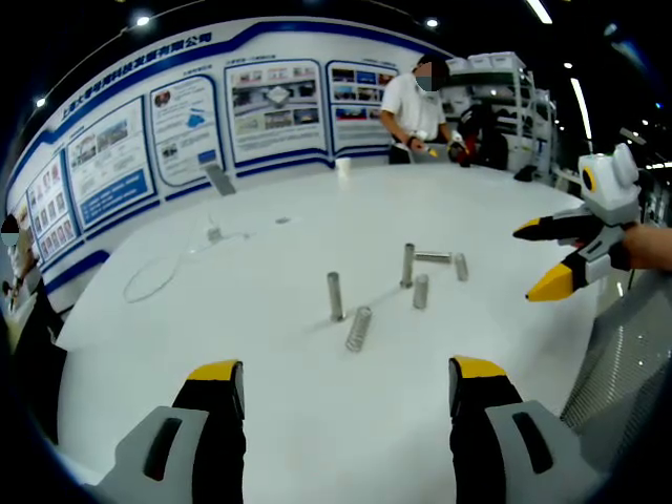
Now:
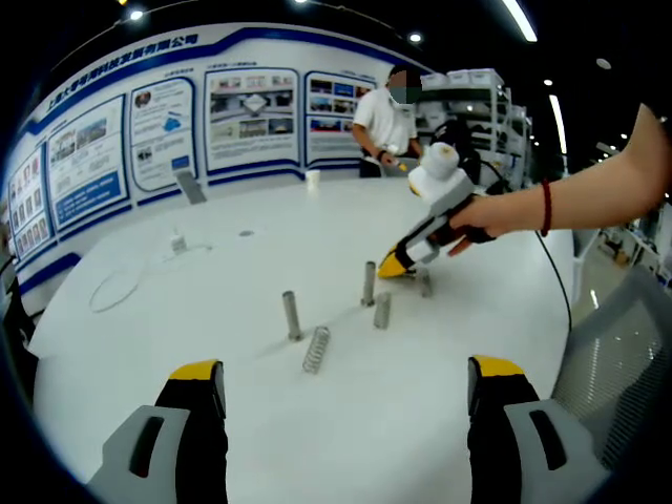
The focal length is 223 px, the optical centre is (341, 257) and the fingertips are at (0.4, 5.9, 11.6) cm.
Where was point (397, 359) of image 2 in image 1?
[436, 338]
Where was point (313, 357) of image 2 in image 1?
[356, 336]
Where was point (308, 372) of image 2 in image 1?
[351, 351]
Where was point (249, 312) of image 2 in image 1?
[290, 295]
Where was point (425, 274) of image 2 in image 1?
[461, 257]
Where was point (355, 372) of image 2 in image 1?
[396, 350]
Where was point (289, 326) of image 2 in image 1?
[331, 306]
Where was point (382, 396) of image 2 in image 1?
[422, 374]
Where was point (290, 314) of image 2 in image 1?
[333, 295]
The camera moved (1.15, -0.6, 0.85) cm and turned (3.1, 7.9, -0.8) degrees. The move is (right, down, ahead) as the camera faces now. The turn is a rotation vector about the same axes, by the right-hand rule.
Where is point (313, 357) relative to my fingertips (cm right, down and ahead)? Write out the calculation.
In image 1: (356, 336)
Lens distortion: too large to triangulate
Depth ~ 19.7 cm
Right of the camera ~ -2.7 cm
Down from the camera ~ 9.5 cm
From the fingertips = (right, down, depth) - fingertips = (-2.7, 9.5, 19.7) - (0.4, 5.9, 11.6) = (-3.1, 3.6, 8.1) cm
Between the fingers? no
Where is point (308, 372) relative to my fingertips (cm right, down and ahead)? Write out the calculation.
In image 1: (351, 351)
Lens distortion: too large to triangulate
Depth ~ 18.6 cm
Right of the camera ~ -3.1 cm
Down from the camera ~ 10.7 cm
From the fingertips = (right, down, depth) - fingertips = (-3.1, 10.7, 18.6) - (0.4, 5.9, 11.6) = (-3.5, 4.8, 7.0) cm
Between the fingers? no
